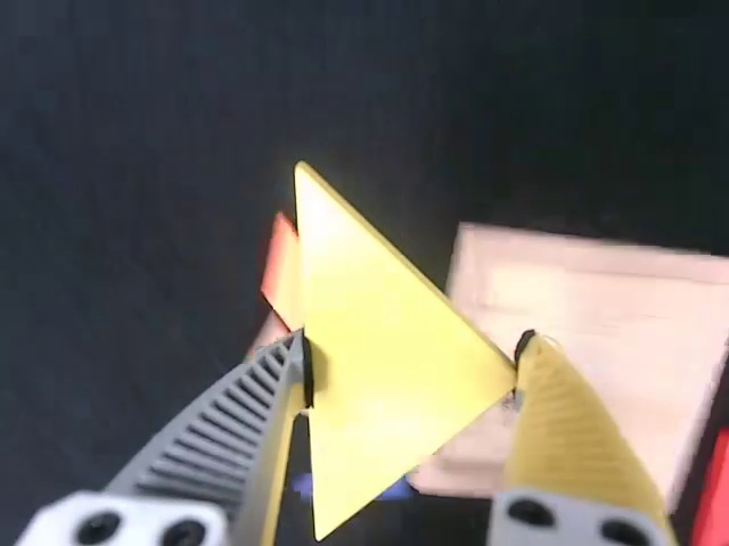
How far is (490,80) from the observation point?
0.623ft

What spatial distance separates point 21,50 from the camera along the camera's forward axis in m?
0.187

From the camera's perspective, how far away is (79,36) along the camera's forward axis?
0.186 metres

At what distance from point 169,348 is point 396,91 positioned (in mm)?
137

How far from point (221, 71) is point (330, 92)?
40 mm

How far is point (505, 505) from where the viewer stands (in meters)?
0.074

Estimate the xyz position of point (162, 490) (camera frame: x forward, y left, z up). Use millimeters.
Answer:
(80, 29, -34)

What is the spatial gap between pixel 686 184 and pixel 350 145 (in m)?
0.130

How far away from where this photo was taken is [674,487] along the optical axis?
23.7 cm

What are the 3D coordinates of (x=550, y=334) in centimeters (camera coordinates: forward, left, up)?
(21.4, -8.1, -2.8)

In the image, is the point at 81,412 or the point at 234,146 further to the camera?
the point at 81,412

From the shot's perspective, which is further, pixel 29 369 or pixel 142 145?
pixel 29 369

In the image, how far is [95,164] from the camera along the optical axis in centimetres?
19.6

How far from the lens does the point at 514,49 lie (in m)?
0.188

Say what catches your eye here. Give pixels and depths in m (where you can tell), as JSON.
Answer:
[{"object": "tray", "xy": [592, 330], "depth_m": 0.214}, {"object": "yellow triangle", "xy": [376, 364]}]

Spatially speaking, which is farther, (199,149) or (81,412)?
(81,412)

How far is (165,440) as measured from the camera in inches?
3.57
